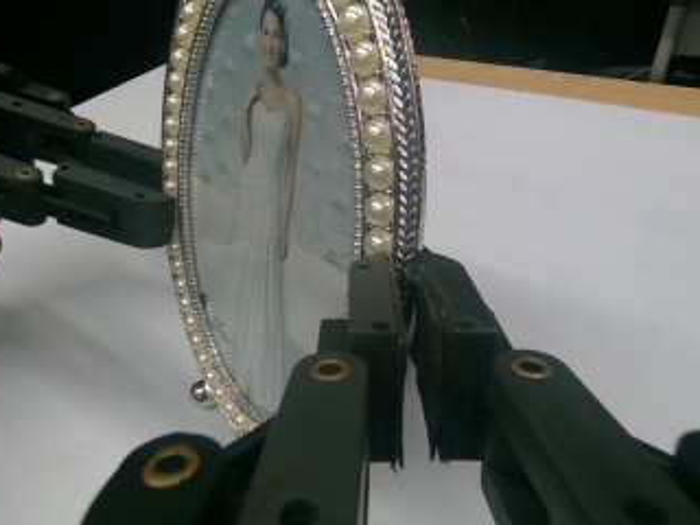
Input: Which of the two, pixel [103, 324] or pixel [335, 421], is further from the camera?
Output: pixel [103, 324]
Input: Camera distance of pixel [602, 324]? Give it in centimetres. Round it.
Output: 21 cm
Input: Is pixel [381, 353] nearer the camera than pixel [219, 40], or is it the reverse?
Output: pixel [381, 353]
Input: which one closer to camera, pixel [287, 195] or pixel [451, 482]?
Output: pixel [287, 195]
